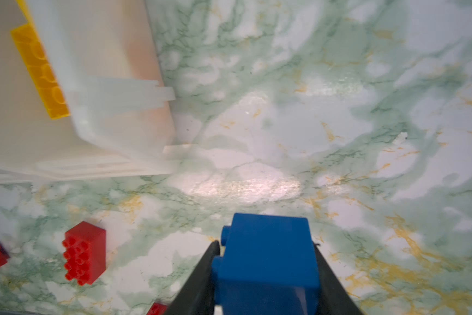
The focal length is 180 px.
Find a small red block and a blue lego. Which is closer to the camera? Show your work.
Small red block: at (85, 238), depth ≈ 20.2 cm
Blue lego: at (265, 274), depth ≈ 6.7 cm
Comparison: 6.7 < 20.2
Closer: blue lego
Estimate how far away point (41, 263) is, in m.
0.253
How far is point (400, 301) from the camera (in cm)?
17.7
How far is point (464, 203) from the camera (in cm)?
14.3
